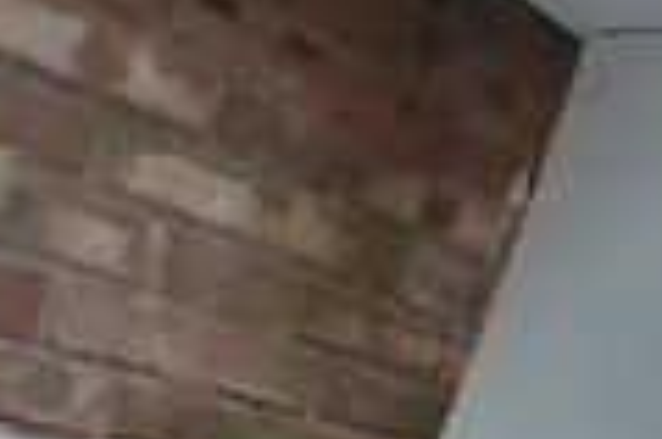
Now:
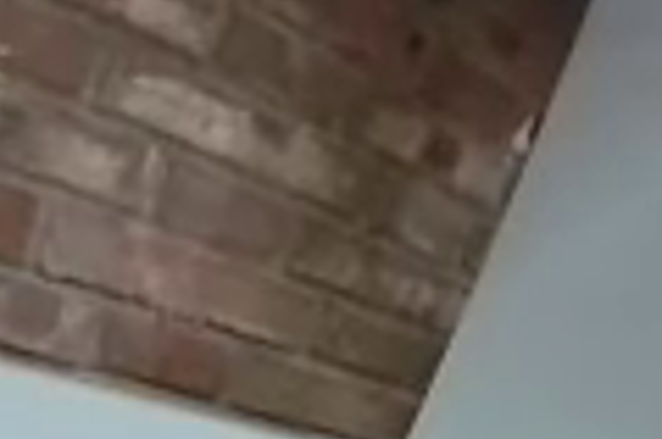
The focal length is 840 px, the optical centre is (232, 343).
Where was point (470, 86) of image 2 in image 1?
[464, 145]
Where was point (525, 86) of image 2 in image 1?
[519, 141]
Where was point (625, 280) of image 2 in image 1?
[623, 334]
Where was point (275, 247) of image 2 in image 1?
[280, 312]
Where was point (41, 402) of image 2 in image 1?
out of view
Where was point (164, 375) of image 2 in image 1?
out of view
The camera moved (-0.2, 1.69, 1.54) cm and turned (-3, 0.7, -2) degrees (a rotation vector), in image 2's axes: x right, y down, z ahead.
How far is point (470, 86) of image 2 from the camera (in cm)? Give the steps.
In image 1: (464, 145)
Lens distortion: too large to triangulate
Depth by eye ≈ 68.4 cm
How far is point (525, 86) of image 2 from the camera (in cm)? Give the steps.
In image 1: (519, 141)
Lens distortion: too large to triangulate
Depth by eye ≈ 71.2 cm
